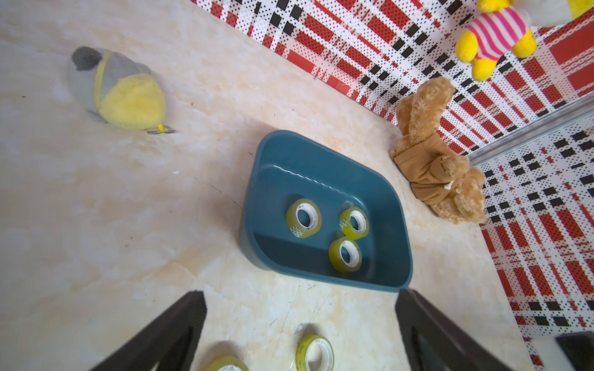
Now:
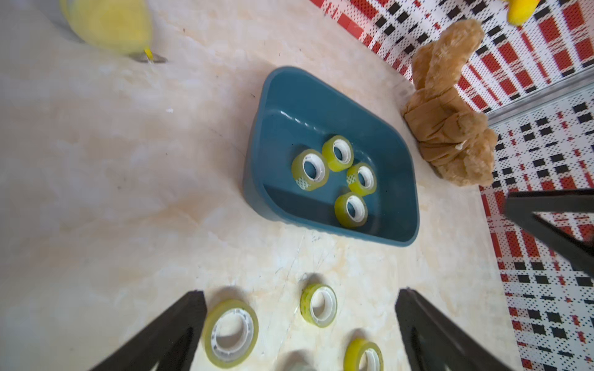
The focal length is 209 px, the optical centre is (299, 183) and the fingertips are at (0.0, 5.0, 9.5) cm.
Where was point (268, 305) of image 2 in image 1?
[263, 360]
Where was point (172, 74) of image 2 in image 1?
[180, 141]
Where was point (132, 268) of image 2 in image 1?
[131, 325]
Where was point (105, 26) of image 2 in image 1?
[127, 111]
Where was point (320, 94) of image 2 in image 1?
[309, 150]
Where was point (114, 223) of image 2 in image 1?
[118, 280]
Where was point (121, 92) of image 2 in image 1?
[135, 160]
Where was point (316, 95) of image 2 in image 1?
[306, 151]
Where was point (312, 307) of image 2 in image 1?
[307, 362]
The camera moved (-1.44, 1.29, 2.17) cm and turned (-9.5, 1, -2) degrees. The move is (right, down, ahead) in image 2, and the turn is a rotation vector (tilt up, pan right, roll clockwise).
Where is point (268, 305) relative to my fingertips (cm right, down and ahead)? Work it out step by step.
Same point in image 1: (263, 360)
Lens distortion: small
Without the rotation = (263, 360) rotated by (9.5, -1, 2) degrees = (259, 307)
Disparity in x = 259 - 268 = -9 px, too small to triangulate
Estimated depth: about 21.5 cm
Right of the camera: about -3.2 cm
Down from the camera: about 11.8 cm
Offset = (right, down, depth) - fingertips = (-3.2, 11.8, 21.5) - (0.0, 5.0, 9.5) = (-3.2, 6.8, 12.0) cm
Between the fingers? no
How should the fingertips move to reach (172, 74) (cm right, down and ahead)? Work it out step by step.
Same point in image 1: (180, 141)
Lens distortion: small, but non-square pixels can throw off triangulation
Estimated depth: about 22.1 cm
Right of the camera: about -13.5 cm
Down from the camera: about -10.8 cm
Offset = (right, down, depth) - fingertips = (-13.5, -10.8, 22.1) - (0.0, 5.0, 9.5) = (-13.5, -15.8, 12.6) cm
Between the fingers? no
